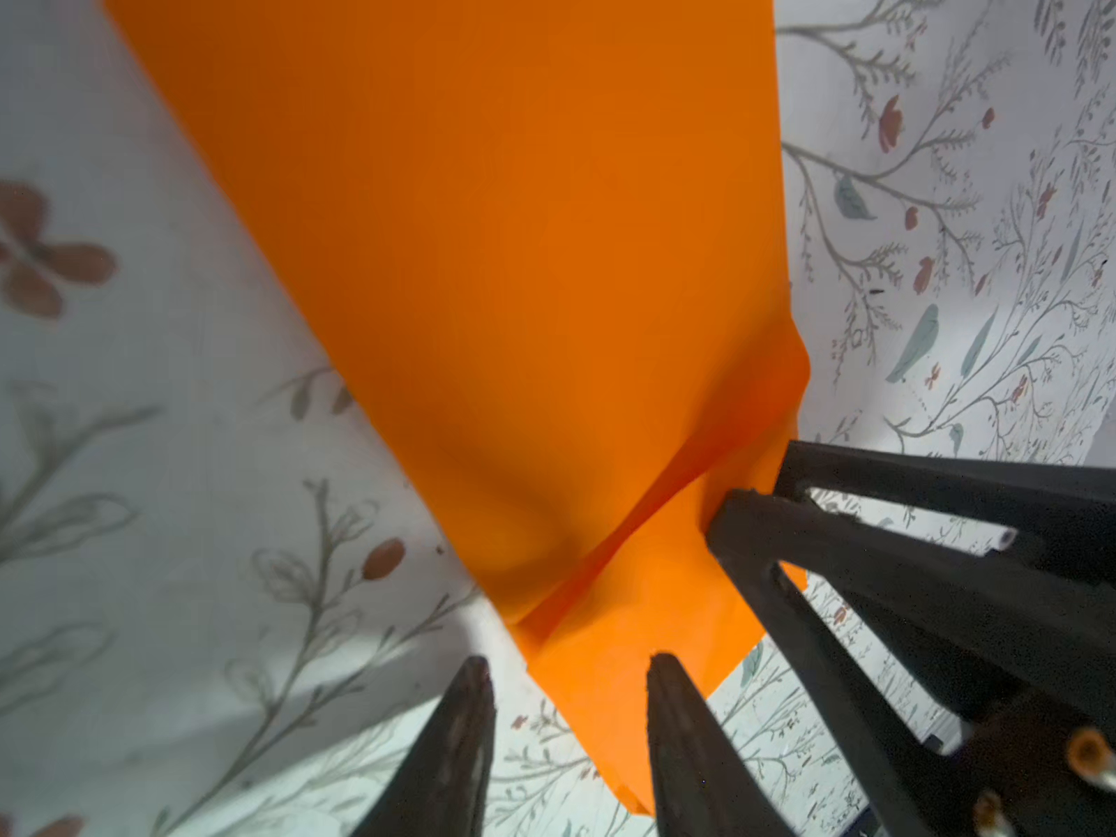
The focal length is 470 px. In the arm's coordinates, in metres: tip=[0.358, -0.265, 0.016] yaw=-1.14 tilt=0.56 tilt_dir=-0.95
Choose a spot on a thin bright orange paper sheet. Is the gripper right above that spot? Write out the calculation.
Thin bright orange paper sheet: pixel (501, 178)
Where the gripper would land: (544, 644)
Gap right in the image ~ -0.005 m
Gap up in the image ~ 0.087 m
Image right, in the arm's axes = (cos(yaw), sin(yaw)) = (cos(-1.14), sin(-1.14)) = (0.418, -0.909)
Image up, in the arm's axes = (-sin(yaw), cos(yaw)) = (0.909, 0.418)
Move = gap right * image right + gap up * image up = -0.005 * (0.418, -0.909) + 0.087 * (0.909, 0.418) = (0.077, 0.041) m
Target = tip + move = (0.358, -0.265) + (0.077, 0.041) = (0.435, -0.224) m
Length of the move = sqrt(0.077**2 + 0.041**2) = 0.087 m
Lined up (within 0.02 m)? 0.087 >= 0.02, so no
